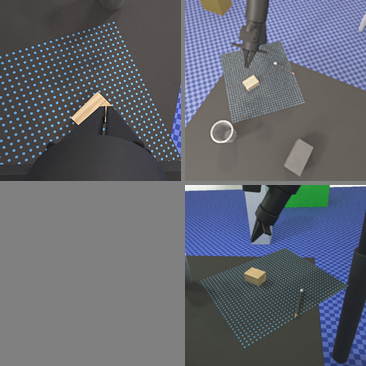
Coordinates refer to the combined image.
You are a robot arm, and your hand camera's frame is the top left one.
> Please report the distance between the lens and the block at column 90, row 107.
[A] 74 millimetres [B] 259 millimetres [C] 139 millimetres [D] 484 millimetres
B
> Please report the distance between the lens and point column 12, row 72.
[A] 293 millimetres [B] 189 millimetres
A
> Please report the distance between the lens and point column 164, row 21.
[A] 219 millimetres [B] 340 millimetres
B
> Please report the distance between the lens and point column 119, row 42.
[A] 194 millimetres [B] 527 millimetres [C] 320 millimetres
C
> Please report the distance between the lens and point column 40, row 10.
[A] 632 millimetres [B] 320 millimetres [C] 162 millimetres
B
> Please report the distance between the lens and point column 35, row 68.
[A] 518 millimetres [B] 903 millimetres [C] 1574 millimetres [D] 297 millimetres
D
